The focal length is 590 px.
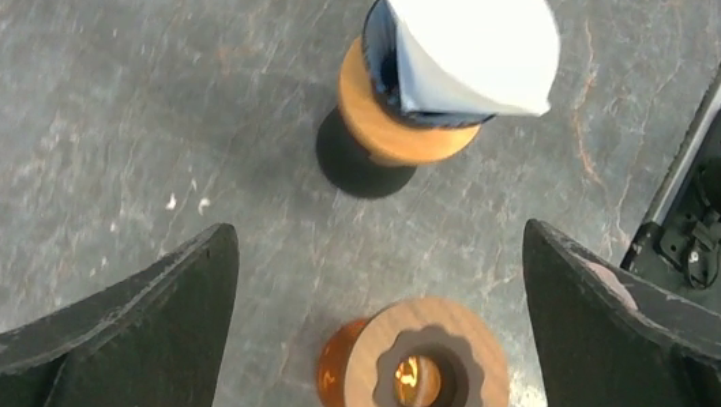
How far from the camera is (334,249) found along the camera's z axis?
0.493 m

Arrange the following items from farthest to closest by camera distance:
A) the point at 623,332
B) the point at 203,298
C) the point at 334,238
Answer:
the point at 334,238 → the point at 203,298 → the point at 623,332

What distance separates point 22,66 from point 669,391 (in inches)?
20.49

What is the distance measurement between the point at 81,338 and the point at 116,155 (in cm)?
42.4

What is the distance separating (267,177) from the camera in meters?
0.495

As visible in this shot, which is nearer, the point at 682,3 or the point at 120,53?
the point at 120,53

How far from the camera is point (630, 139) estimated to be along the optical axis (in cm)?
58.5

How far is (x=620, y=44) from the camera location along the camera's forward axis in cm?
61.0

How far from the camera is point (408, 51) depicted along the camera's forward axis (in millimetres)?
292

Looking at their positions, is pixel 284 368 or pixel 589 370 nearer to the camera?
pixel 589 370

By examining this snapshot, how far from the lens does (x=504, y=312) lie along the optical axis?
514mm

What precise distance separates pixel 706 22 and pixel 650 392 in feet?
2.343

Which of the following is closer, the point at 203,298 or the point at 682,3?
the point at 203,298

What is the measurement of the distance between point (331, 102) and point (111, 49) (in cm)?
18.9

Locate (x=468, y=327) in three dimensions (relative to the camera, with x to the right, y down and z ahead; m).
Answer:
(0.065, 0.074, 0.356)

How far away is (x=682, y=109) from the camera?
60.8 centimetres

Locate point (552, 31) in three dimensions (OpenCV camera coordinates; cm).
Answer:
(10.2, -9.1, 30.4)

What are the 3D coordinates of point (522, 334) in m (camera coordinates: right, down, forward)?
(0.141, 0.113, 0.513)

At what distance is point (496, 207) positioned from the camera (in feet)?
1.754

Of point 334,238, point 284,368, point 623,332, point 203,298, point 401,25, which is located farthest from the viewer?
point 334,238

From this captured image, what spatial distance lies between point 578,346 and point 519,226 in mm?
444

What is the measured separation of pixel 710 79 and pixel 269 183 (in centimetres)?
49.8

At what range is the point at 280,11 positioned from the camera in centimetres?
53.1
